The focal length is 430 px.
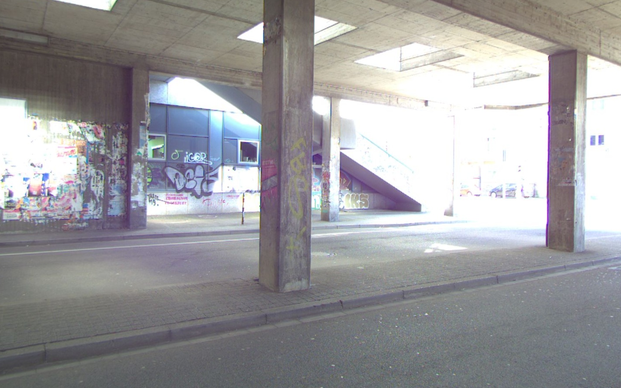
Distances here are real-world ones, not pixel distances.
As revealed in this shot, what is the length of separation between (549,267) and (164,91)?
1351 centimetres

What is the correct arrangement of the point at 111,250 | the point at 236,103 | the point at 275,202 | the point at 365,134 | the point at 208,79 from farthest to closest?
the point at 365,134
the point at 236,103
the point at 208,79
the point at 111,250
the point at 275,202

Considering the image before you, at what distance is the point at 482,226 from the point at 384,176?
5.99 metres

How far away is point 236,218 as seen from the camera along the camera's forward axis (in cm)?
1485

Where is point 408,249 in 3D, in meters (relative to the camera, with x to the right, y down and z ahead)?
(2.02, 1.10, 9.15)

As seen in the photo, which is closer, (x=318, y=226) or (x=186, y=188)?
(x=318, y=226)

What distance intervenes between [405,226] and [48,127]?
35.9 feet

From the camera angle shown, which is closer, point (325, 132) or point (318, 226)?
point (318, 226)

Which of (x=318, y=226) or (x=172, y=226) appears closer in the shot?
(x=172, y=226)

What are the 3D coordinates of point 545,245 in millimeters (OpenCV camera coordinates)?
(4970, 1046, 9593)

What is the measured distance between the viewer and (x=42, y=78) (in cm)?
1064

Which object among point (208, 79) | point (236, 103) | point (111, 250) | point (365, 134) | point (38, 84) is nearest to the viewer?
point (111, 250)

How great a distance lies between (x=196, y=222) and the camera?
1347 centimetres

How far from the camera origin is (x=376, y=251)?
29.2 ft

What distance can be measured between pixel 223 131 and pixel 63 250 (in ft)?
32.6

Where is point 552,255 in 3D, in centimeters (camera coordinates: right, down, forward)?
(448, 109, 842)

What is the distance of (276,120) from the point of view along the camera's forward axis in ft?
16.9

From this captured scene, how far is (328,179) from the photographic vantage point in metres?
16.0

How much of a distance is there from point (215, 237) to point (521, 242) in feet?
23.3

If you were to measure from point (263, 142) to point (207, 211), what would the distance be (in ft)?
39.0

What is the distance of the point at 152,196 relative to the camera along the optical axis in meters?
15.8

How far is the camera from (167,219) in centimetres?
1381

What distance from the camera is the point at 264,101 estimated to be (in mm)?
5366
